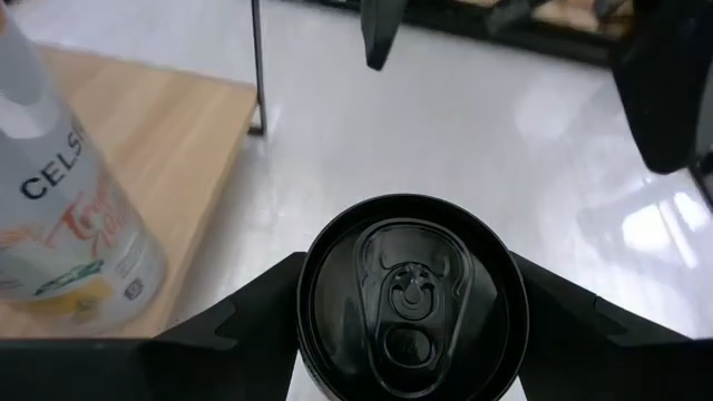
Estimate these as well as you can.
### Could you estimate how far the black can @ (412, 299) is from the fingertips of the gripper? Measure in inches.
1.1 inches

